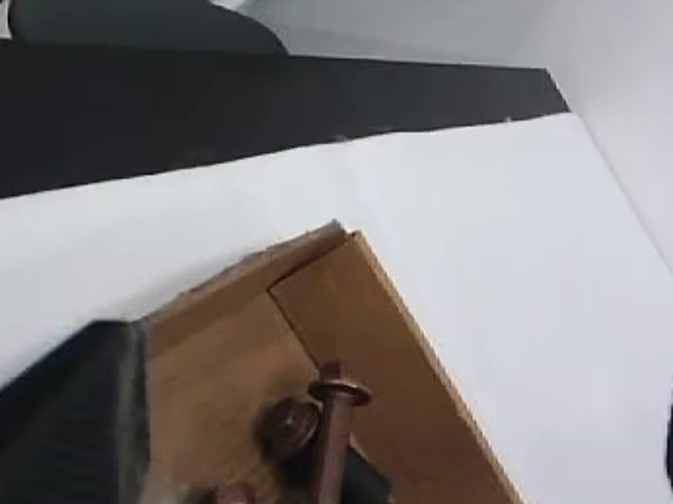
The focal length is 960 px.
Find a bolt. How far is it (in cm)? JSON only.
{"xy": [341, 392], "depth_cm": 28.7}
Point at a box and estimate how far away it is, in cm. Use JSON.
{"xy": [240, 343], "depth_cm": 30.3}
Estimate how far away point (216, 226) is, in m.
0.326
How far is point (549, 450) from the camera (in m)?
0.435
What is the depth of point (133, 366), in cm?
11.4
